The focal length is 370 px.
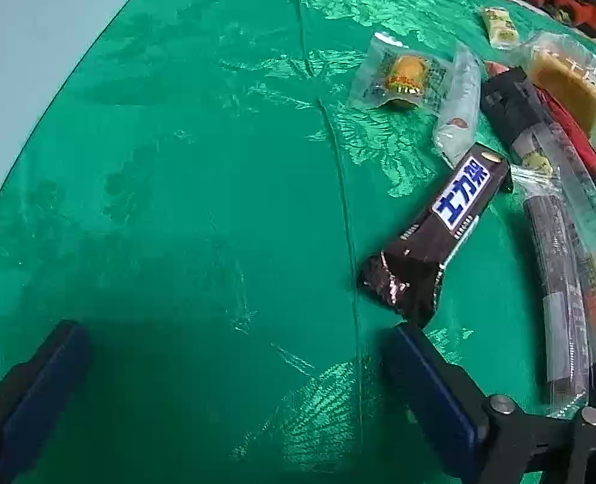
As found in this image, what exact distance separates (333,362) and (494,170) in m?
0.114

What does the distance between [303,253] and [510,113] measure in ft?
0.552

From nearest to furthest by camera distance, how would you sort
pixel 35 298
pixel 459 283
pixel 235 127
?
pixel 35 298 < pixel 459 283 < pixel 235 127

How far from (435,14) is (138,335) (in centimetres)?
39.3

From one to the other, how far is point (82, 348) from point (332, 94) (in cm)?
17.8

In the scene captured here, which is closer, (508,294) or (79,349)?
(79,349)

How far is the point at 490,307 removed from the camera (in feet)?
0.445

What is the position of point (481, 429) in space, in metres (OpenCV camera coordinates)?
(0.042, 0.041, 0.067)

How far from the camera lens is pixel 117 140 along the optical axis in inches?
6.21

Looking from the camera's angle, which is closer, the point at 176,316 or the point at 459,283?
the point at 176,316

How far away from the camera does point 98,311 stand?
11.3 centimetres

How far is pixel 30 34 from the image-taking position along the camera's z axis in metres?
0.132

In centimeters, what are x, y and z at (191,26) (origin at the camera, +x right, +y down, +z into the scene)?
(-7.4, -16.0, 23.3)

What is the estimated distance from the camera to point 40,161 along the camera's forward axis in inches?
5.71

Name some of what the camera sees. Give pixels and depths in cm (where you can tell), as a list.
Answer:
- clear-wrapped yellow cake (572, 91)
- brown chocolate bar (440, 229): 13.3 cm
- green patterned cloth (182, 181): 14.9 cm

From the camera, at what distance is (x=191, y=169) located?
153 millimetres

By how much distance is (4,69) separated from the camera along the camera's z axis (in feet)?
0.387

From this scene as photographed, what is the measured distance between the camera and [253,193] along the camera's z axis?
15.0cm
